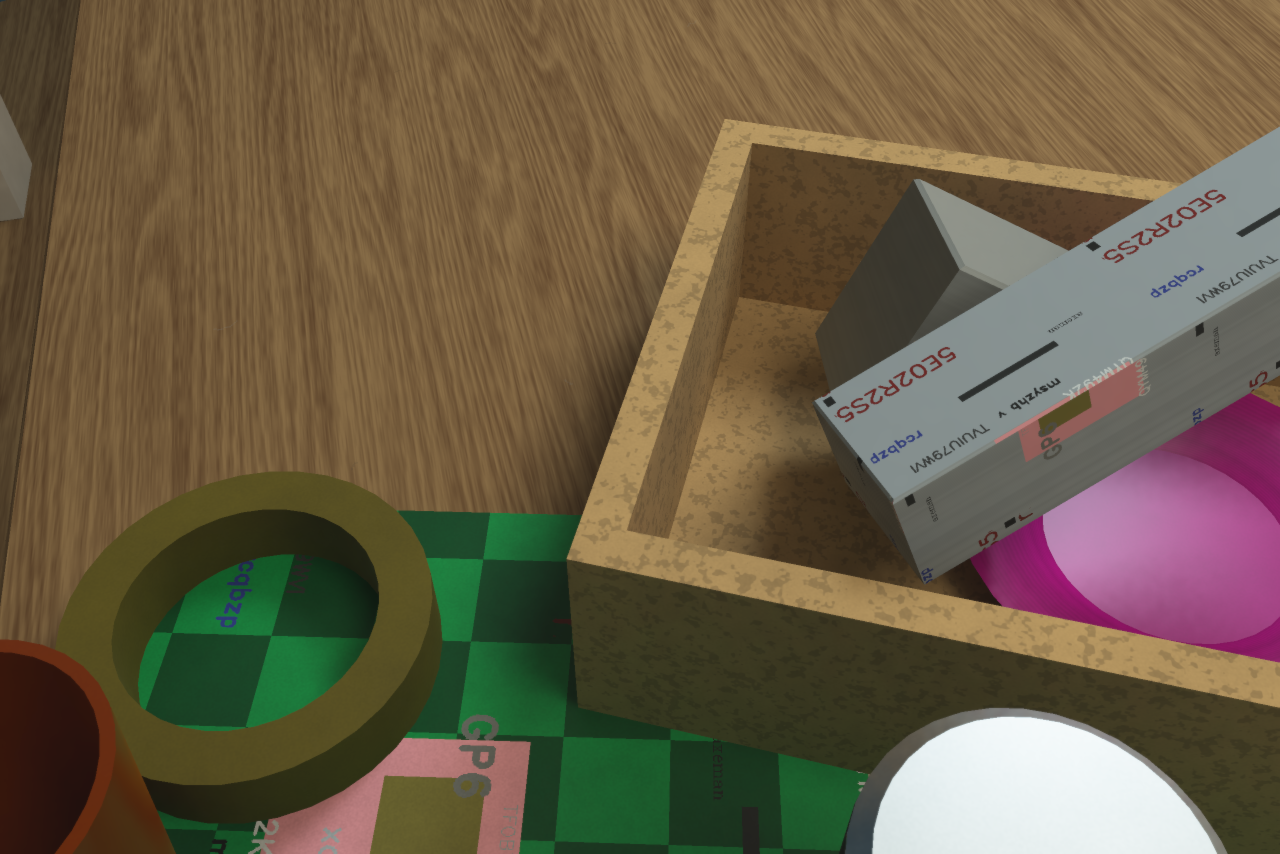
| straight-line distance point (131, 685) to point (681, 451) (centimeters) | 17.9 |
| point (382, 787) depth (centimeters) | 33.2 |
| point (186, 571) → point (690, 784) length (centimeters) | 17.1 |
